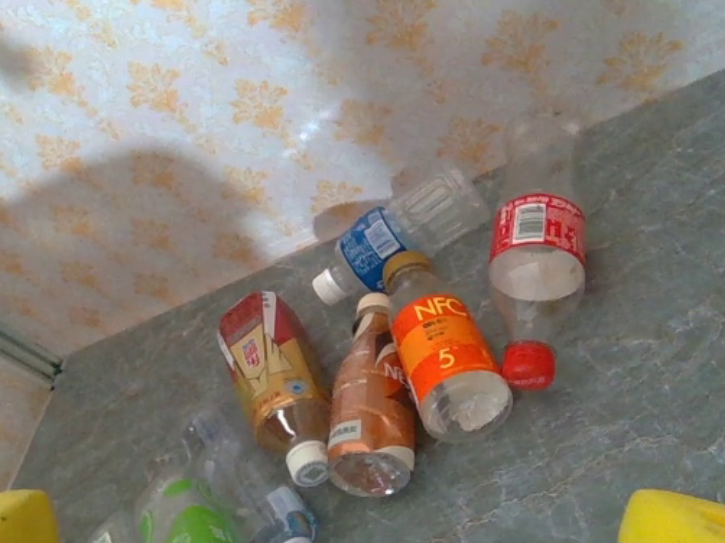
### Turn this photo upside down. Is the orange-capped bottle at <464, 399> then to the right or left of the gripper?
left

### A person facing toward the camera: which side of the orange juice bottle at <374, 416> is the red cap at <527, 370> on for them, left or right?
left

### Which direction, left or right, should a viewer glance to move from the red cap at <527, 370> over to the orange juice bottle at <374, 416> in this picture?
left

